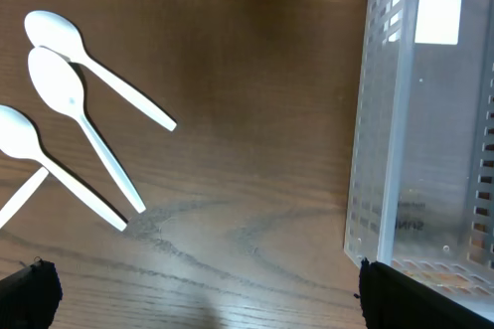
Q: Which way do you shift the gripper sideways to widen the gap between it and the white handle at 113,166?
A: right
Q: Would the fingertips go beyond being level with the white handle at 113,166 if the gripper moved 340 mm the way it points? Yes or no?
A: yes
